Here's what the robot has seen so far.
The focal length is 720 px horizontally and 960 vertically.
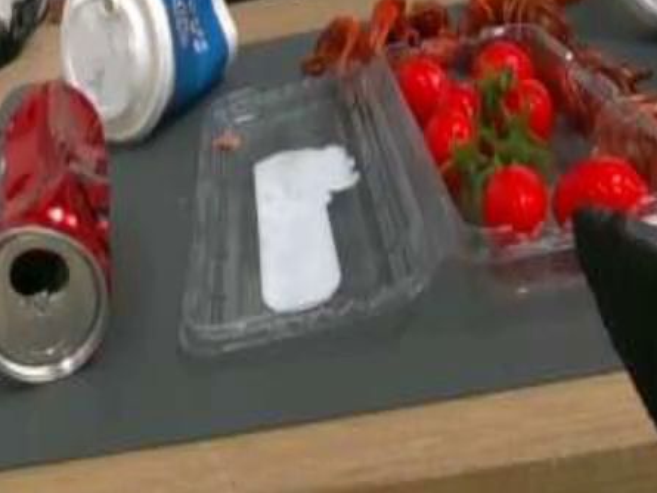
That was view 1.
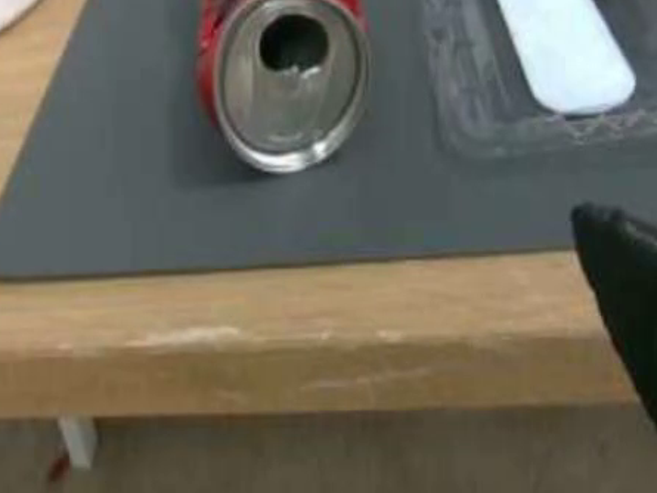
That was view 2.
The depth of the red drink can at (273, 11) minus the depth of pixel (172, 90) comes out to -7.4 centimeters.
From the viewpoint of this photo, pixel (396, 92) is 29.1 centimeters away.
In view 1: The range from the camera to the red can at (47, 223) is 26.2 centimeters.
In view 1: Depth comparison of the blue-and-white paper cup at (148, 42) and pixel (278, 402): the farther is the blue-and-white paper cup at (148, 42).
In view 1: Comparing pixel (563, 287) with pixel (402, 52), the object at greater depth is pixel (402, 52).
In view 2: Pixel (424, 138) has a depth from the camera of 27.2 centimeters.
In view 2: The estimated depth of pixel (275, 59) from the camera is 24.6 centimeters.
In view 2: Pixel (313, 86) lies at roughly 24.9 centimeters from the camera.
